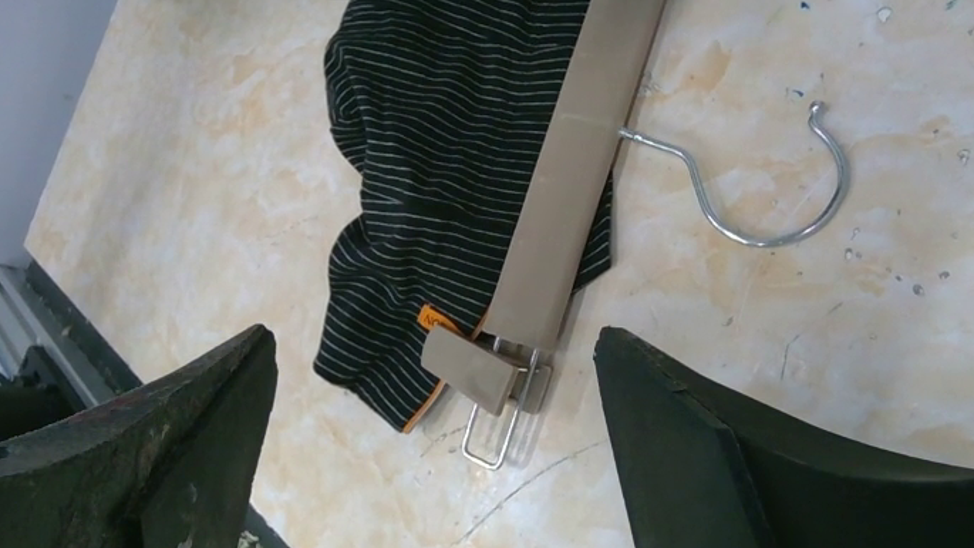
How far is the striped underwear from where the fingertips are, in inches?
Roughly 7.1 in
